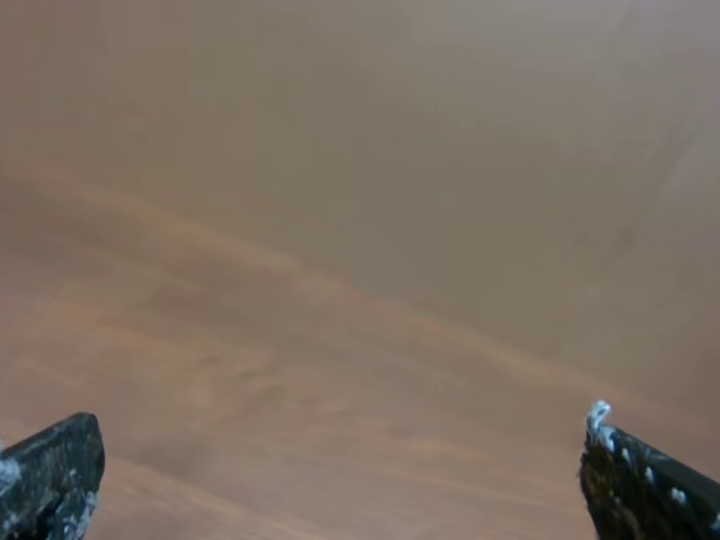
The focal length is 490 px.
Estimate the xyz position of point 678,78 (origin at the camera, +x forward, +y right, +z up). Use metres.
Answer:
(0.538, 0.351, 0.211)

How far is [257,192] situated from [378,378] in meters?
0.289

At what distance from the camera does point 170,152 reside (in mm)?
601

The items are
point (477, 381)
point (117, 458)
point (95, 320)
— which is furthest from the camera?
point (477, 381)

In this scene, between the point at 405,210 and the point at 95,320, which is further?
the point at 405,210

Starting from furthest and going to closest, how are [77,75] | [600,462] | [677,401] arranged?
1. [677,401]
2. [77,75]
3. [600,462]

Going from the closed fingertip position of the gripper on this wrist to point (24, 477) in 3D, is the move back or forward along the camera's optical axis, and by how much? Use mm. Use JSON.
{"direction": "back", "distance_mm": 24}

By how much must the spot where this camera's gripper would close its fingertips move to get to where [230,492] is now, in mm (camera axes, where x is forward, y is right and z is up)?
(201, -77, -103)

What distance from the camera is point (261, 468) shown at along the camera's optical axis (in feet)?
1.051

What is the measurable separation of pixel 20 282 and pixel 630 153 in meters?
0.637

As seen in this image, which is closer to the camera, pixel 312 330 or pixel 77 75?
pixel 312 330

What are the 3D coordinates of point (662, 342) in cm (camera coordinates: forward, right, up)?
(65.2, 40.4, -9.7)

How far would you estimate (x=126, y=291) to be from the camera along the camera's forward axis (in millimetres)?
435

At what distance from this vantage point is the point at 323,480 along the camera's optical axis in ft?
1.091

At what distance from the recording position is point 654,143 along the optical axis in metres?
0.563

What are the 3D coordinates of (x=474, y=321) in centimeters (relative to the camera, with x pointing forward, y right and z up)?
(65.6, 15.3, -6.9)

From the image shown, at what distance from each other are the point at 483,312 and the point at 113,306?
0.447m

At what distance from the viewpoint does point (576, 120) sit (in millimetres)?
560

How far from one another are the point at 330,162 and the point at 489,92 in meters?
0.200

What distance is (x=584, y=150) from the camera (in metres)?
0.571

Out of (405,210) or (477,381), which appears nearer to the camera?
(477,381)

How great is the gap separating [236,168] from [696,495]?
0.593 meters

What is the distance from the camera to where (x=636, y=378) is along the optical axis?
67.4 cm

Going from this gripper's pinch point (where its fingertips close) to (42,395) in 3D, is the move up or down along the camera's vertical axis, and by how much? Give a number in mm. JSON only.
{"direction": "down", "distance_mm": 46}

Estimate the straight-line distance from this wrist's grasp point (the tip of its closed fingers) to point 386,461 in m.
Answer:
0.300

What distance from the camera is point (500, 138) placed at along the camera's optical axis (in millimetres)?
572

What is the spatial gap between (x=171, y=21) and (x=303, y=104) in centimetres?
17.3
